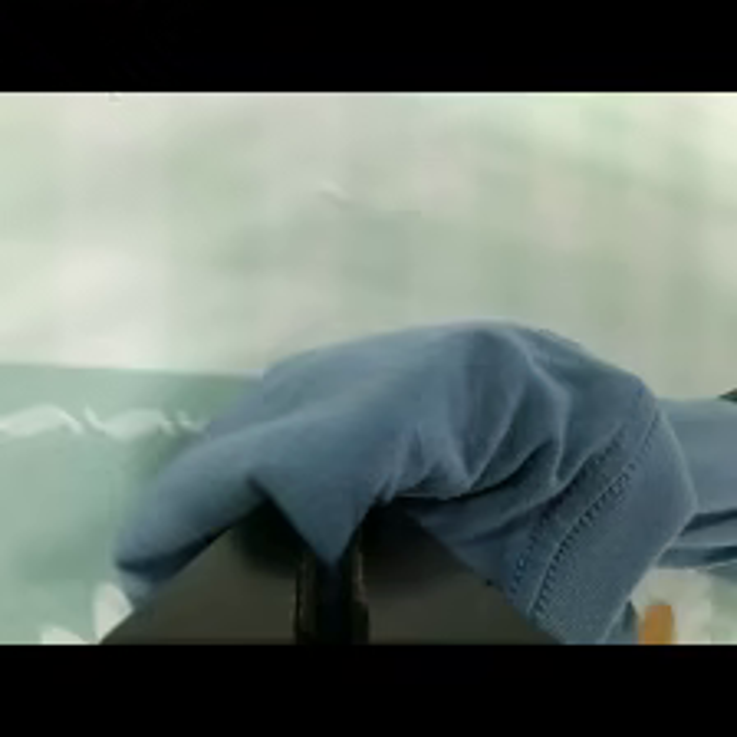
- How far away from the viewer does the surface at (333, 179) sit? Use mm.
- Approx. 326 millimeters
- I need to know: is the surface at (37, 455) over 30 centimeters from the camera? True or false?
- False
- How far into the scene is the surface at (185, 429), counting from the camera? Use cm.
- Approx. 28.9 centimeters
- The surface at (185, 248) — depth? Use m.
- Approx. 0.290 meters
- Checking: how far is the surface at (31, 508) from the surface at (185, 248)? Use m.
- Approx. 0.106 meters
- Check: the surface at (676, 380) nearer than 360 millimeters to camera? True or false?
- False
